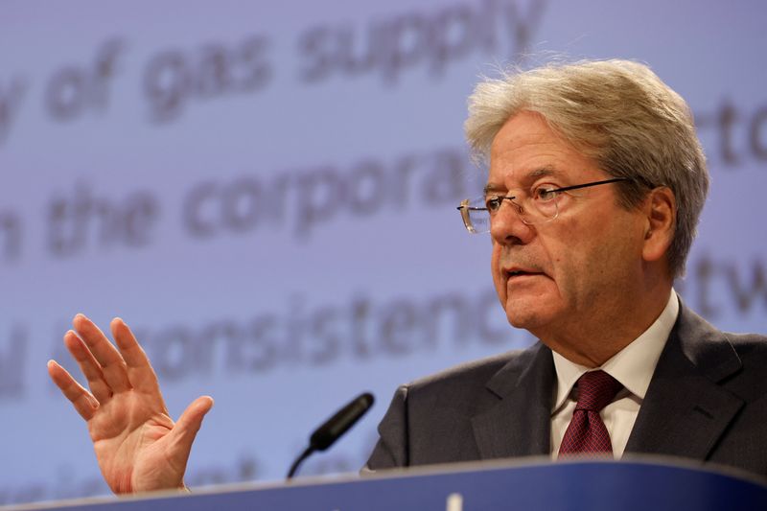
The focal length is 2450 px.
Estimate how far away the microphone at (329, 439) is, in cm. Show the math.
Opposite edges: (285, 476), (374, 395)
Actual span parallel to the image plane ~ 20.0 cm
Span in the image = sqrt((374 - 285)**2 + (476 - 395)**2) = 120 px
Distance = focal length * actual span / span in the image = 2450 * 20.0 / 120 = 408.3 cm
